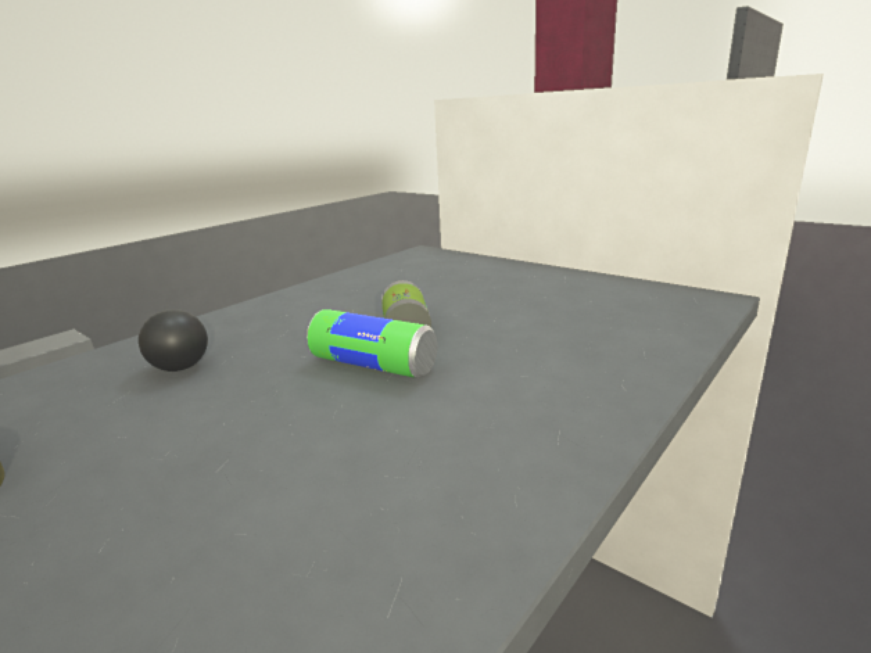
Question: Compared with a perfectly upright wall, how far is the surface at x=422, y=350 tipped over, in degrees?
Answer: 1

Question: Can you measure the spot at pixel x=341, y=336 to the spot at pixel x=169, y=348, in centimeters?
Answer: 17.3

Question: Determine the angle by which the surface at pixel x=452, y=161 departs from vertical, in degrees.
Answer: 0

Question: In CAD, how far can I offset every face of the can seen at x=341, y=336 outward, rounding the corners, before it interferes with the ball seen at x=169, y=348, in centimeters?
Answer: 10.9

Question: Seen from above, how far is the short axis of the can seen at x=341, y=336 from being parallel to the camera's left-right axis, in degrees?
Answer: 60

